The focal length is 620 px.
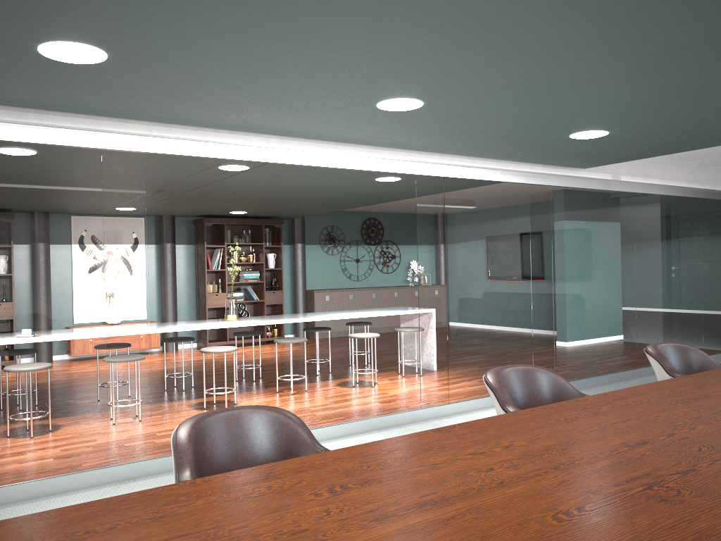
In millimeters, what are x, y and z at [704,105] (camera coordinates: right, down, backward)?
(1906, -915, -3460)

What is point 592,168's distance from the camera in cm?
581

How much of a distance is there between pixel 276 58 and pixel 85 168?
5.03 ft

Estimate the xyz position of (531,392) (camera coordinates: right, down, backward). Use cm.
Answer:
(69, 49, -253)

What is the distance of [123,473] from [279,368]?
3925 millimetres

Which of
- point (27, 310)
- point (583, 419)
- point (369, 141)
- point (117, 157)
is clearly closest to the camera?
point (583, 419)

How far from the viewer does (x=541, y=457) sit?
1.51 metres

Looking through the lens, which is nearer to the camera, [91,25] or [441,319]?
[91,25]

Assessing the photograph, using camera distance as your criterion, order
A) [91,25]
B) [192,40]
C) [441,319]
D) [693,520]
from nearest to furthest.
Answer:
1. [693,520]
2. [91,25]
3. [192,40]
4. [441,319]

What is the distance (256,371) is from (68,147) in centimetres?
430

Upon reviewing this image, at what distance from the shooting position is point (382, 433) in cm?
443

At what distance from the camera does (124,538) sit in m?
1.10

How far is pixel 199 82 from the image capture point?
283cm

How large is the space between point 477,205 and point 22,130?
3292mm

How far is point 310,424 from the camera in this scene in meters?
4.73

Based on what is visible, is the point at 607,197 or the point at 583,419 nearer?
the point at 583,419

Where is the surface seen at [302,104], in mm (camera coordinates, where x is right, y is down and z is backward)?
(-302, -863, -3249)

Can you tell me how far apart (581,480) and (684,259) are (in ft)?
20.7

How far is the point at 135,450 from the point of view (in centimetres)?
360

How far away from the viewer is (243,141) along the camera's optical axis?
12.7 feet

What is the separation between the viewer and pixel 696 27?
2305mm

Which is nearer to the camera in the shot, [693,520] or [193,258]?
[693,520]

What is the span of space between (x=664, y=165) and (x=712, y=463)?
5763 mm
